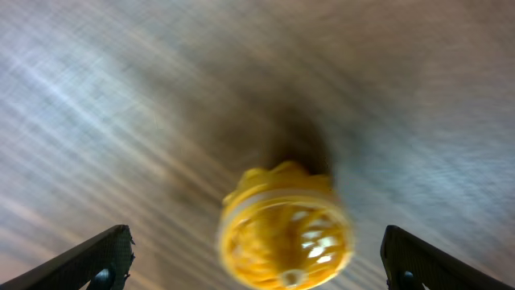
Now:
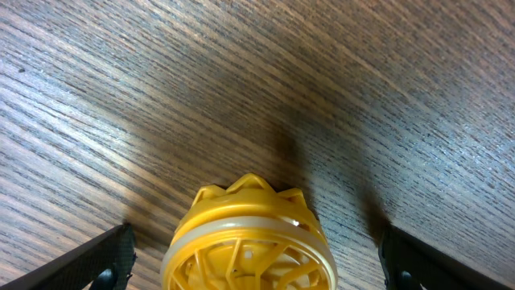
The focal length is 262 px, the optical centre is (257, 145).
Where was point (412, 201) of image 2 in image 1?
[410, 190]
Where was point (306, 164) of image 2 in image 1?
[328, 155]
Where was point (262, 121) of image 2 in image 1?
[299, 117]
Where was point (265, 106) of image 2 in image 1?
[302, 105]
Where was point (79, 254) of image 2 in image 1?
on the gripper
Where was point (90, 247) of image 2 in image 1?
on the gripper
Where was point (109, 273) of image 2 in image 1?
on the gripper
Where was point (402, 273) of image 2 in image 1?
on the gripper
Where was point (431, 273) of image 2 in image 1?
on the gripper
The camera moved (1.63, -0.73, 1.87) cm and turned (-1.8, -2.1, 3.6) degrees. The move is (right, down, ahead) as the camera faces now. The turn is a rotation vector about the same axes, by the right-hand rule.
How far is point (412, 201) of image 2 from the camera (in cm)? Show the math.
Match in image 1: (410, 190)
Lens distortion: small
Corrected for the turn = (410, 190) rotated by (1.8, 2.1, -3.6) degrees = (425, 172)
Disparity in y = 172 - 201 = -29 px
Pixels from centre = 172 - 145 = 27 px
Depth = (focal length × move down - pixels from centre × move ahead) / disparity = (262 × (-0.73) - 27 × 1.87) / (-29) = (-191.26 - 50.49) / (-29) = -241.75 / (-29) = 8.3 cm
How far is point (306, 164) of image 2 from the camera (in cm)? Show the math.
Match in image 1: (328, 155)
Lens distortion: small
Corrected for the turn = (328, 155) rotated by (1.8, 2.1, -3.6) degrees = (339, 142)
Disparity in x = 339 - 306 = 33 px
Pixels from centre = 339 - 257 = 82 px
Depth = (focal length × move right - pixels from centre × move ahead) / disparity = (262 × 1.63 - 82 × 1.87) / 33 = (427.06 - 153.34) / 33 = 273.72 / 33 = 8.3 cm
